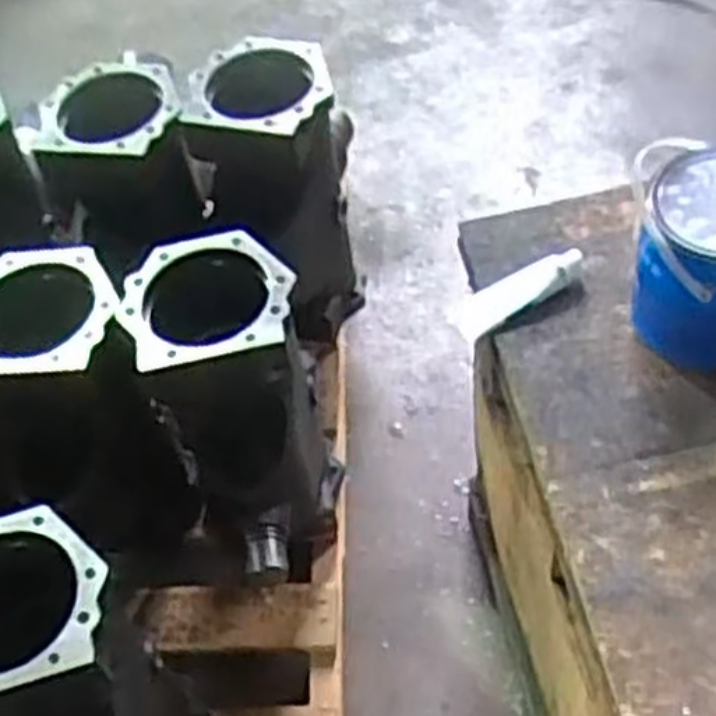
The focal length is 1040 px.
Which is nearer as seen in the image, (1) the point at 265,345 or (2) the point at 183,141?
(1) the point at 265,345

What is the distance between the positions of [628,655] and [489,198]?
3.943ft

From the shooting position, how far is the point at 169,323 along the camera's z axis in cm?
119.2

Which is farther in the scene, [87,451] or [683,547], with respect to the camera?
[87,451]

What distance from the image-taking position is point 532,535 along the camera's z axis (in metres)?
1.110

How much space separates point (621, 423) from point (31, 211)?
37.14 inches

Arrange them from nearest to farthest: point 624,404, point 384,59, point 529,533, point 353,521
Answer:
1. point 624,404
2. point 529,533
3. point 353,521
4. point 384,59

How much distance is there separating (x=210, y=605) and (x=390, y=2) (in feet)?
5.321

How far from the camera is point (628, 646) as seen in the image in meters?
0.869

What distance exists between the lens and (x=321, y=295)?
5.161 ft

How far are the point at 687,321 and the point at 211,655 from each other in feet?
2.382

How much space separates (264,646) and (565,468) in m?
0.524

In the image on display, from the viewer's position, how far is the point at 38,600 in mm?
1011

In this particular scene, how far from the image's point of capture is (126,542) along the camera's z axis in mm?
1395

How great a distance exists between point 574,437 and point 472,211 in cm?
98.0

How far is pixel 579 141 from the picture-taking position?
1956 mm

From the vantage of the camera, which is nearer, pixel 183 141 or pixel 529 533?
pixel 529 533

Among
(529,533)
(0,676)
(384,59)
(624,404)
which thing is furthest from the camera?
(384,59)

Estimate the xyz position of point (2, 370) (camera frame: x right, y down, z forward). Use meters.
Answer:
(-0.391, 0.015, 1.147)

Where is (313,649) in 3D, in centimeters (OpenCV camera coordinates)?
(-5.7, 37.2, 130.5)

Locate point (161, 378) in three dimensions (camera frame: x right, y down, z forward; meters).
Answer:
(-0.213, 0.023, 1.129)

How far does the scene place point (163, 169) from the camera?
4.659ft

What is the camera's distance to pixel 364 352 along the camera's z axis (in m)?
1.752
